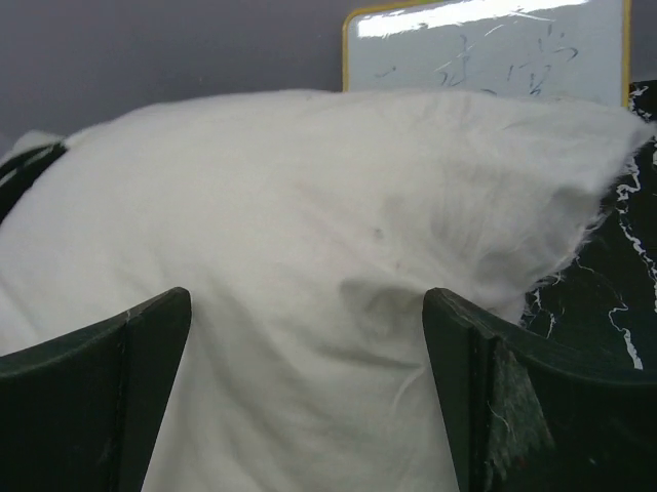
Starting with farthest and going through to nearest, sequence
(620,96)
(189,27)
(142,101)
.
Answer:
(142,101)
(189,27)
(620,96)

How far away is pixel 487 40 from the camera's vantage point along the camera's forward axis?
1.443ft

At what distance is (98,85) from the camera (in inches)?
24.79

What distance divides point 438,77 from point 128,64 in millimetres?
447

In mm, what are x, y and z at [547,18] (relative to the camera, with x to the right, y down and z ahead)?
(231, -245, 423)

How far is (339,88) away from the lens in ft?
1.859

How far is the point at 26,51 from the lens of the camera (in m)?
0.600

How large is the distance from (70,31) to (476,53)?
547mm

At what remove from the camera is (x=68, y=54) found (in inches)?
23.30

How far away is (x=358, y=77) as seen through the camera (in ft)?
1.581

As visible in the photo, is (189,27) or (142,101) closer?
(189,27)

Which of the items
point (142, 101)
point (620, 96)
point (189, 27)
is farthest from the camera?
point (142, 101)

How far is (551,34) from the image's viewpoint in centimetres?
42.2

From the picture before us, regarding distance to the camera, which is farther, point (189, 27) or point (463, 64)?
point (189, 27)

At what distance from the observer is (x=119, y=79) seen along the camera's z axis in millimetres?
612

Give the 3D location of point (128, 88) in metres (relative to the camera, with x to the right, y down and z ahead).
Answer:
(-0.312, -0.252, 0.624)

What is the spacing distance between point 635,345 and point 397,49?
1.265 ft

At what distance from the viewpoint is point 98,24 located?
0.546 meters

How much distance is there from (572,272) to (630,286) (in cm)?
4.8

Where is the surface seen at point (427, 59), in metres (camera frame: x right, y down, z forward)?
(0.112, -0.217, 0.458)

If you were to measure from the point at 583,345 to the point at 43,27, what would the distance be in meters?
0.771

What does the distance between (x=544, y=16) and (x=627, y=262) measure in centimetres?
26.9
